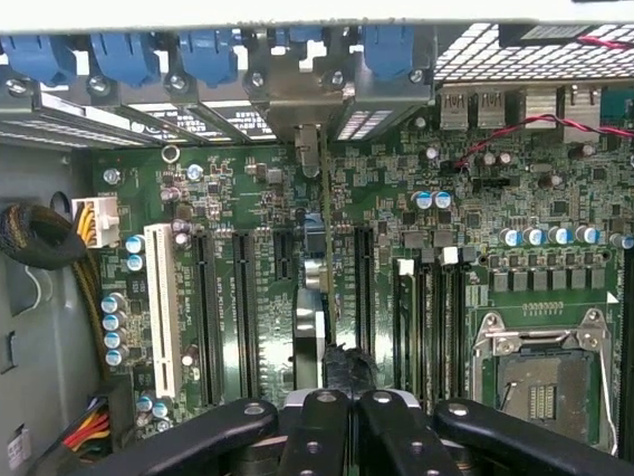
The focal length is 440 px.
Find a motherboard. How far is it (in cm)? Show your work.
Pixel: (452, 259)
Endpoints: (101, 258), (623, 276)
Apparent span = √((623 - 101)² + (276 - 258)²) = 522 px
True span ≈ 27.4 cm
Distance = focal length × true span / apparent span = 440 × 27.4 / 522 = 23.1 cm
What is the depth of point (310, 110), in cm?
12.3
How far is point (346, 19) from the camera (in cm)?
7.2
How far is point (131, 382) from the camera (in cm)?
22.5
